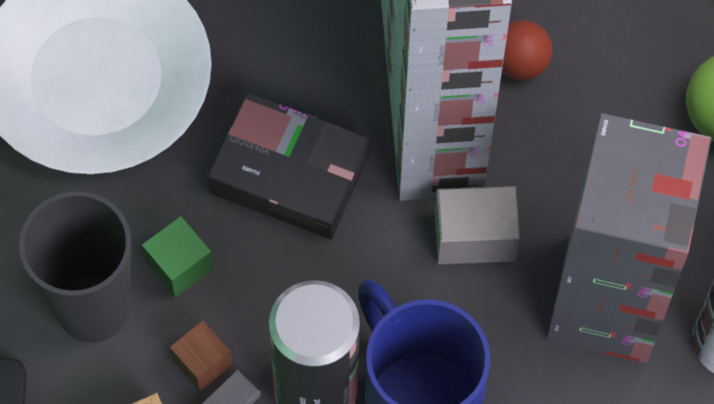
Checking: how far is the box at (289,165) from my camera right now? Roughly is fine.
1.5 m.
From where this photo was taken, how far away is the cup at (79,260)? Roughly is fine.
1.5 m.
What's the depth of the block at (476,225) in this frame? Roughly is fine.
1.5 m.
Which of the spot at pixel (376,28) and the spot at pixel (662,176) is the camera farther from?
The spot at pixel (376,28).
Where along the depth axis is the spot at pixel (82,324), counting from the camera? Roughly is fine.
1.5 m.
